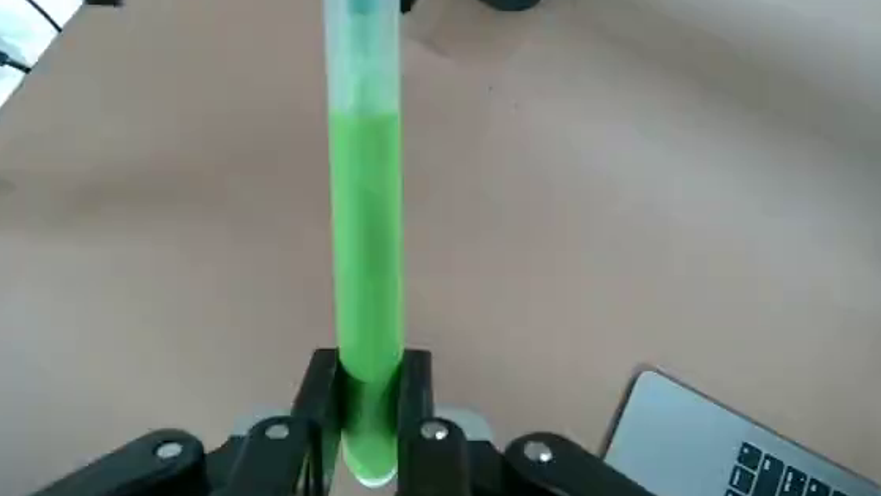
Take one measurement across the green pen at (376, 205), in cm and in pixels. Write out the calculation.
Real size ≈ 1.5 cm
Edges: (332, 207), (402, 205)
Size in pixels = √((402 − 332)² + (207 − 205)²) = 70 px
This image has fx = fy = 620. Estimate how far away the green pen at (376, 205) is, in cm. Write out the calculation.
Depth = focal length × real size / size in pixels = 620 × 1.5 / 70 = 13.3 cm
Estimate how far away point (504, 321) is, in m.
0.509
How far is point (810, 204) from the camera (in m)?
0.539
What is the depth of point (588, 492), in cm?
9.1
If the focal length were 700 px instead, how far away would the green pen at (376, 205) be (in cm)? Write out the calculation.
Depth = focal length × real size / size in pixels = 700 × 1.5 / 70 = 15.0 cm
